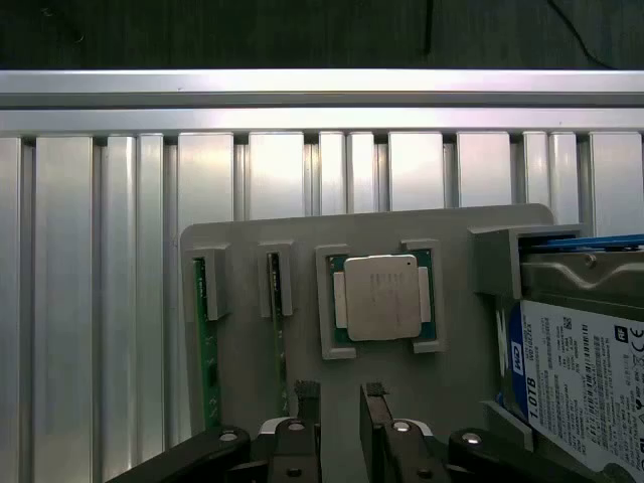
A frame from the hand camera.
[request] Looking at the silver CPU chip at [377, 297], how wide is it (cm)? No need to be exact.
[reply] 4 cm
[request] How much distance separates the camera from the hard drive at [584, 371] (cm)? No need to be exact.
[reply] 14 cm
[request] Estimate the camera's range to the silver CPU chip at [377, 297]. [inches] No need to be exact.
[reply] 8 in
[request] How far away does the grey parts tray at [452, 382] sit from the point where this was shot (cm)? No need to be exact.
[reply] 22 cm
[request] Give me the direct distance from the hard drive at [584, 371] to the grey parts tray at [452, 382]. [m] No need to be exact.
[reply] 0.08 m
